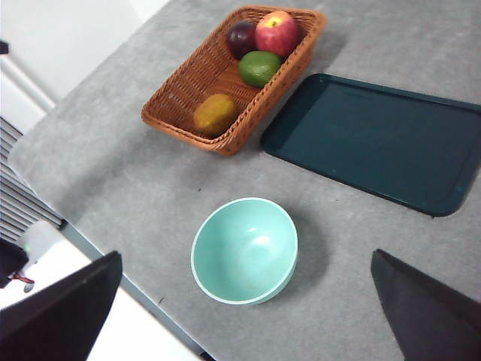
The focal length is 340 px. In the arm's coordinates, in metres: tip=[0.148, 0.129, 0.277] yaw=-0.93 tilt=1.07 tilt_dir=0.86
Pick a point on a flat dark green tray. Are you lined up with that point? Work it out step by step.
Flat dark green tray: at (376, 139)
Where the gripper would land if lowered straight down: below the image
Error right in the image ≈ 0.083 m
Error up in the image ≈ 0.260 m
Image right, in the arm's axes = (cos(yaw), sin(yaw)) = (cos(-0.93), sin(-0.93)) = (0.598, -0.802)
Image up, in the arm's axes = (-sin(yaw), cos(yaw)) = (0.802, 0.598)
Move = error right * image right + error up * image up = 0.083 * (0.598, -0.802) + 0.260 * (0.802, 0.598) = (0.258, 0.089) m
New position = tip + move = (0.148, 0.129) + (0.258, 0.089) = (0.406, 0.218) m
Distance to move = sqrt(0.258^2 + 0.089^2) = 0.273 m
Lined up (within 0.02 m)? 0.273 >= 0.02, so no
